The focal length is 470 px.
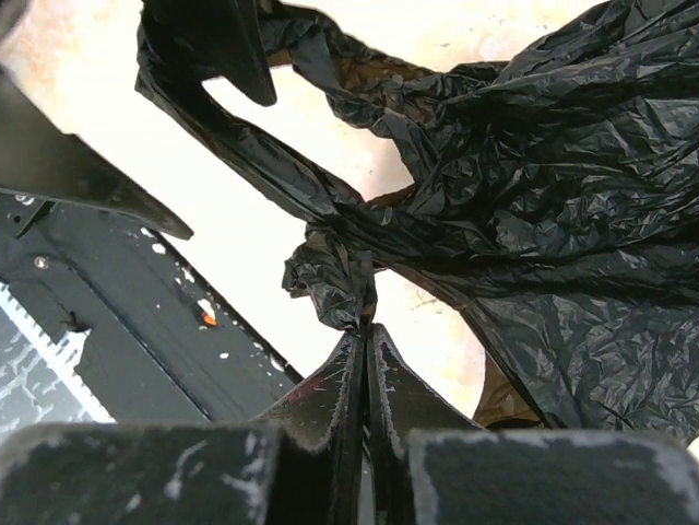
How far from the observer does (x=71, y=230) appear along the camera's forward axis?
0.379m

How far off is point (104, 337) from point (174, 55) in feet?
0.809

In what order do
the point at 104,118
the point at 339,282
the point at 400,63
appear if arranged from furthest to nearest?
the point at 104,118 > the point at 400,63 > the point at 339,282

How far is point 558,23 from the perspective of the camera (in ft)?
0.961

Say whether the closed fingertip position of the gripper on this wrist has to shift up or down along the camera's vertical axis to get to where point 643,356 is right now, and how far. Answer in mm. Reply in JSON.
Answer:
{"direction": "down", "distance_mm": 23}

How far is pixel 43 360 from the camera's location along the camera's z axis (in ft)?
1.217

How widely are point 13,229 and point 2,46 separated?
0.543 ft

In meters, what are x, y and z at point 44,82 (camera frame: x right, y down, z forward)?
(-0.252, -0.149, 0.405)

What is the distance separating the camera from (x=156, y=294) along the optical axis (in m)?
0.354

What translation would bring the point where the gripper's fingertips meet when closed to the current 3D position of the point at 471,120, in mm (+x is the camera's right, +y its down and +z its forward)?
(50, -86, 62)

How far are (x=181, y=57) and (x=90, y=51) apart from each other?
0.888 feet

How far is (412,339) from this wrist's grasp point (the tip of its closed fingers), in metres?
0.159

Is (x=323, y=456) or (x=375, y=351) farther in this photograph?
(x=375, y=351)

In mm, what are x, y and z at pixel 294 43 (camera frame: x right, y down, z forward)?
(-27, -110, 239)

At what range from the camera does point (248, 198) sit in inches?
13.51

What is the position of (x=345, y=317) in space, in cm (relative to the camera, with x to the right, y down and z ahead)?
(-0.1, 1.7, 14.6)

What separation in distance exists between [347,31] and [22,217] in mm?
290

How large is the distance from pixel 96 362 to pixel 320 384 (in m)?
0.324

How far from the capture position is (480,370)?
28.8 centimetres

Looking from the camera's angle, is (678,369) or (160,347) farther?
(160,347)

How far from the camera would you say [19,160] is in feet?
0.366

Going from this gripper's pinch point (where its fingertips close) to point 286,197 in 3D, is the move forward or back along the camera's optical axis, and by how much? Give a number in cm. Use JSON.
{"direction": "forward", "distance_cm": 2.6}

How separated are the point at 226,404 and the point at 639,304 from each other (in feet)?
0.859

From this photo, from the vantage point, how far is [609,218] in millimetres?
220

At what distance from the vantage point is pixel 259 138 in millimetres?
182

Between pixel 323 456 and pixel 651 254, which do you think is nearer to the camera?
pixel 323 456

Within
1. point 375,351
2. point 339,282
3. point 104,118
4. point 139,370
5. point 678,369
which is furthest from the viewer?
point 104,118
